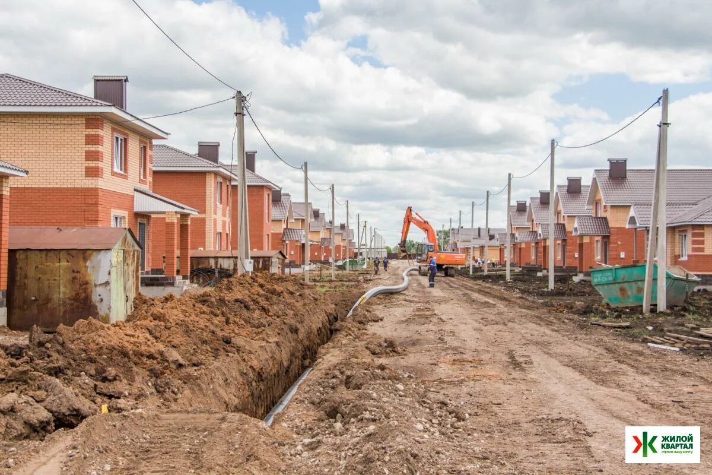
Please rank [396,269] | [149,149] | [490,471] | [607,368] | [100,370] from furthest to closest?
[396,269] → [149,149] → [607,368] → [100,370] → [490,471]

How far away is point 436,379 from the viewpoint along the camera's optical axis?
9.82 meters

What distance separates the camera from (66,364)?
7.48m

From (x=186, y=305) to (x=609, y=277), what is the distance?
507 inches

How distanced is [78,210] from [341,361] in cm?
1182

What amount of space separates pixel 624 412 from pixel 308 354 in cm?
810

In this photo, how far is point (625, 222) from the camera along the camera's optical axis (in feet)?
132

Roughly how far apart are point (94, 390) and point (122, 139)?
50.8 ft

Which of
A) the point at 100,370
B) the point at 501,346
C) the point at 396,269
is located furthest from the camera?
the point at 396,269

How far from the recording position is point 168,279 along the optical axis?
73.6ft

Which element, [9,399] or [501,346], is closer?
[9,399]

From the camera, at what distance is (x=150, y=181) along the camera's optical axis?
24.3 metres

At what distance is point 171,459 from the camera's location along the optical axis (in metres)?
5.35

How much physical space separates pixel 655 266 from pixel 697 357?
771 cm

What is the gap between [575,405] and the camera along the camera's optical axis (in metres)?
7.94

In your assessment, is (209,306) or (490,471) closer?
(490,471)

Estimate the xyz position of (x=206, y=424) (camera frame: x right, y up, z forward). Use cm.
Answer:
(-138, -173, 636)

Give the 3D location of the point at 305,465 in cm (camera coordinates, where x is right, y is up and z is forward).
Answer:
(-41, -187, 564)

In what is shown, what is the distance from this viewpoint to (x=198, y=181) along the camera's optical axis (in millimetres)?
33562

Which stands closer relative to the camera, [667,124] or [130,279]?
[130,279]

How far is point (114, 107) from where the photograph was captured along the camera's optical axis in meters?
19.1

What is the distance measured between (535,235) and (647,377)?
51.5 metres

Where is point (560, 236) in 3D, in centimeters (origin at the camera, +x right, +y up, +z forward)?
(1480, 11, 4969)
